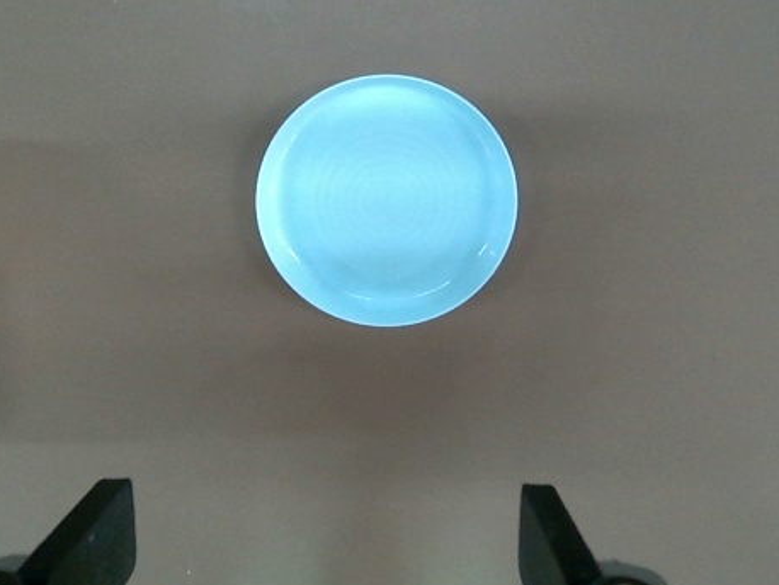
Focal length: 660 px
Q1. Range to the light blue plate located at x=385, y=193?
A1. Estimated at 0.476 m.

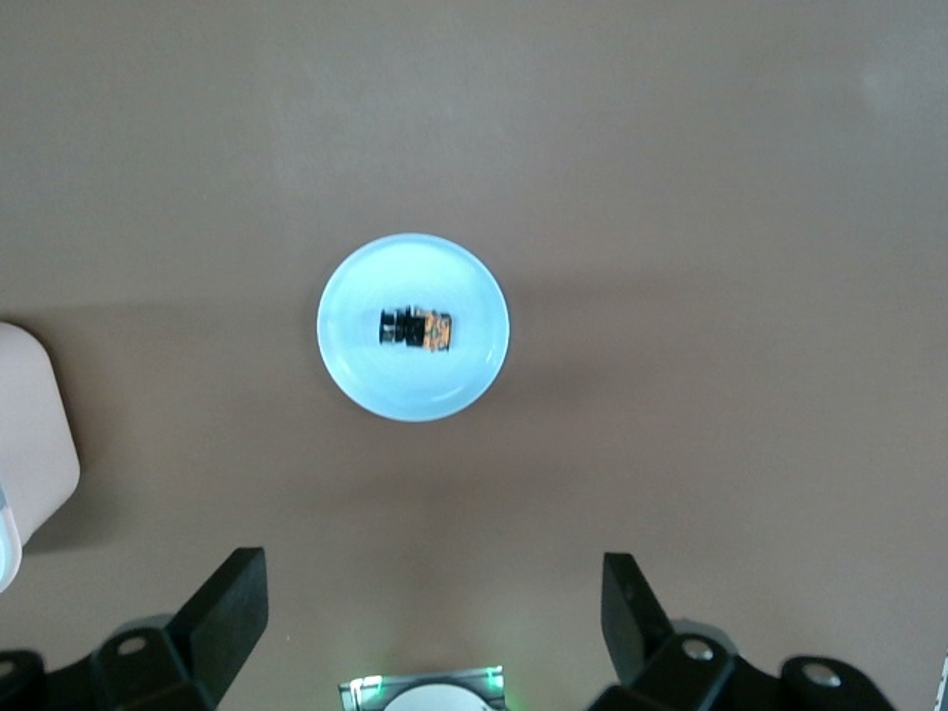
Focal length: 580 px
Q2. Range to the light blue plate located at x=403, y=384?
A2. Estimated at 0.583 m.

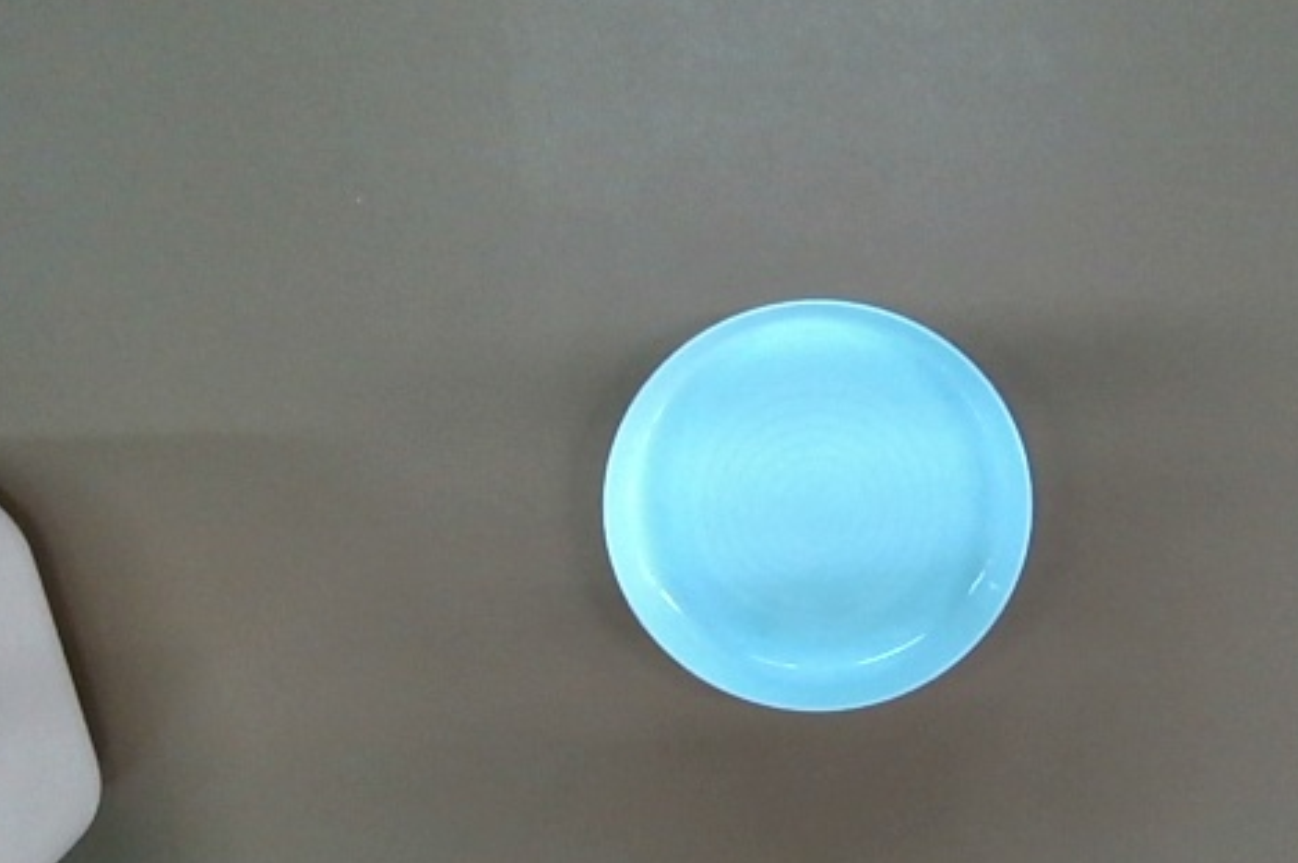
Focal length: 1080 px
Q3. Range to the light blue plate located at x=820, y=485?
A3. Estimated at 0.472 m.

